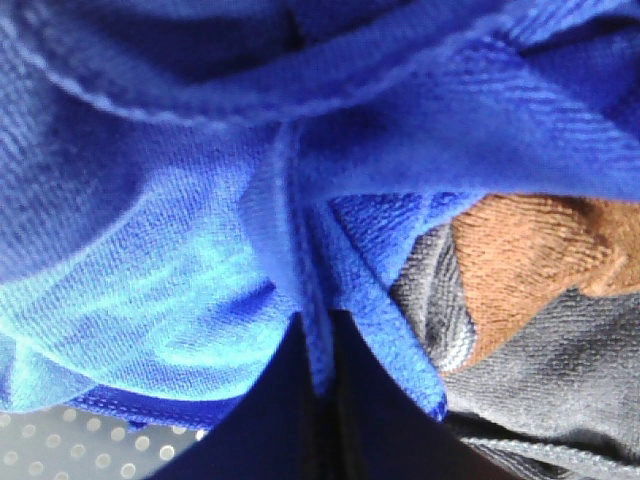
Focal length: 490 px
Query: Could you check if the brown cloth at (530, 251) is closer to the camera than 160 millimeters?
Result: yep
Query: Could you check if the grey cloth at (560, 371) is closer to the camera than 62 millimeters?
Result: nope
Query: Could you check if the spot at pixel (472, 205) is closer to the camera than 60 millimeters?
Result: nope
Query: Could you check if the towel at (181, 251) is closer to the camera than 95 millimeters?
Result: nope
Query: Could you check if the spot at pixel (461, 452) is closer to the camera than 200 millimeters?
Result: yep
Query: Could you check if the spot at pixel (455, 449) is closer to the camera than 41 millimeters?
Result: nope
